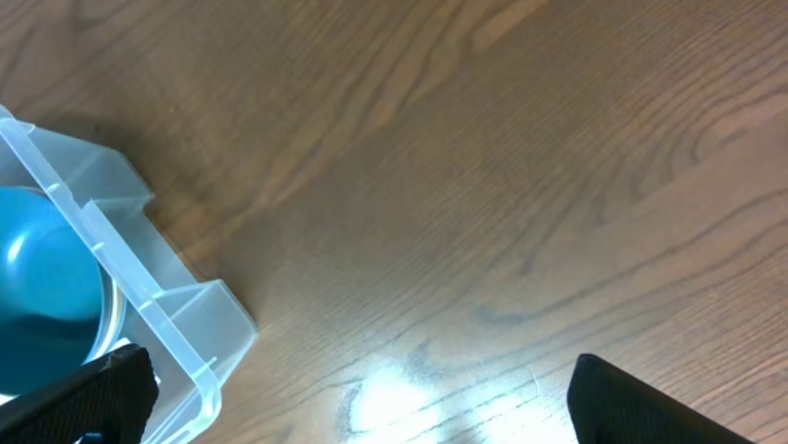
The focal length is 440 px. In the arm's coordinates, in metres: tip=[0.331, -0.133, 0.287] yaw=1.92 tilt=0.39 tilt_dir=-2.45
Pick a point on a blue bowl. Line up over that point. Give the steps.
Blue bowl: at (15, 268)
Where the gripper would land: (402, 247)
Error right in the image: about -0.354 m
Error up in the image: about -0.024 m
Image right, in the arm's axes = (cos(yaw), sin(yaw)) = (cos(1.92), sin(1.92)) = (-0.342, 0.940)
Image up, in the arm's axes = (-sin(yaw), cos(yaw)) = (-0.940, -0.342)
Move = error right * image right + error up * image up = -0.354 * (-0.342, 0.940) + (-0.024) * (-0.940, -0.342) = (0.144, -0.325) m
Target = tip + move = (0.331, -0.133) + (0.144, -0.325) = (0.475, -0.458) m
Length of the move = sqrt(0.144^2 + (-0.325)^2) = 0.355 m
Lined up before the move (within 0.02 m)? 0.355 >= 0.02, so no
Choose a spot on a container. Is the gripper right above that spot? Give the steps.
Container: at (188, 321)
Where the gripper would land: (402, 247)
Error right in the image: about -0.149 m
Error up in the image: about -0.048 m
Image right, in the arm's axes = (cos(yaw), sin(yaw)) = (cos(1.92), sin(1.92)) = (-0.342, 0.940)
Image up, in the arm's axes = (-sin(yaw), cos(yaw)) = (-0.940, -0.342)
Move = error right * image right + error up * image up = -0.149 * (-0.342, 0.940) + (-0.048) * (-0.940, -0.342) = (0.096, -0.124) m
Target = tip + move = (0.331, -0.133) + (0.096, -0.124) = (0.427, -0.257) m
Length of the move = sqrt(0.096^2 + (-0.124)^2) = 0.157 m
Lined up (within 0.02 m)? 0.157 >= 0.02, so no
